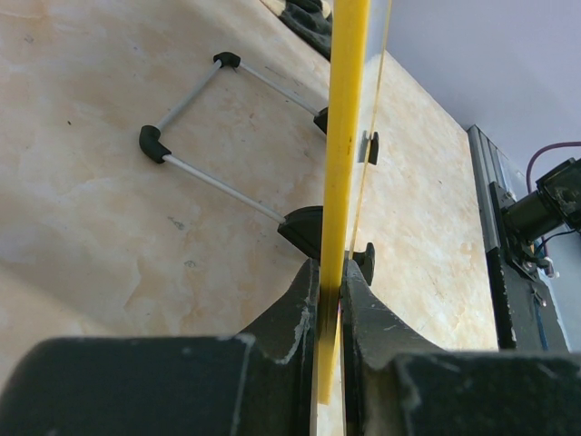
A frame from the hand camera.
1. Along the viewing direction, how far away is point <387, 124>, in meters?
about 0.501 meters
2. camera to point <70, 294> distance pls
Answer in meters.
about 0.178 meters
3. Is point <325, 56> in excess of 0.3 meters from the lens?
yes
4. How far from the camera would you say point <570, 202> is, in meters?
about 0.477 meters
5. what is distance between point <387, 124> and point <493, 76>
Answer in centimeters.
about 39.5 centimeters
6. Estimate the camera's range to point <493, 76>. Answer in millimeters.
about 736 millimeters
